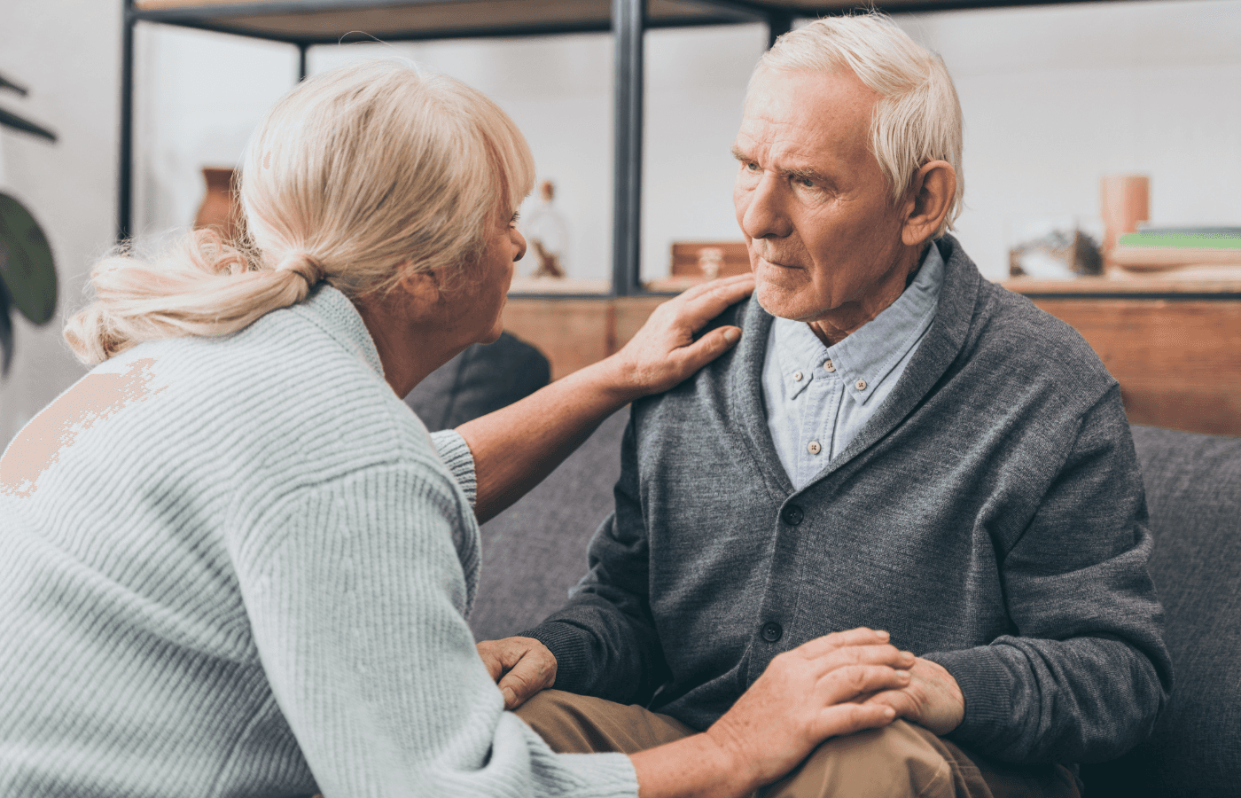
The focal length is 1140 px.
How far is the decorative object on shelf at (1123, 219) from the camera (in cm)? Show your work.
Edges: (1108, 175), (1108, 264)
Actual span ≈ 15.8 cm
Span in the image = 264 − 175 = 89 px
Distance = focal length × actual span / span in the image = 1140 × 15.8 / 89 = 202.4 cm
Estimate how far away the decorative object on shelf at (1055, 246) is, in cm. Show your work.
Edges: (1008, 256), (1100, 247)
Actual span ≈ 16.2 cm
Span in the image = √((1100 − 1008)² + (256 − 247)²) = 92 px
Distance = focal length × actual span / span in the image = 1140 × 16.2 / 92 = 200.7 cm
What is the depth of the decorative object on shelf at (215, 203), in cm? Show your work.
Edges: (225, 168), (225, 239)
Actual span ≈ 17.9 cm
Span in the image = 239 − 168 = 71 px
Distance = focal length × actual span / span in the image = 1140 × 17.9 / 71 = 287.4 cm
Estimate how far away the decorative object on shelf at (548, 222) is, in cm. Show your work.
Edges: (544, 179), (560, 278)
Actual span ≈ 24.6 cm
Span in the image = √((560 − 544)² + (278 − 179)²) = 100 px
Distance = focal length × actual span / span in the image = 1140 × 24.6 / 100 = 280.4 cm
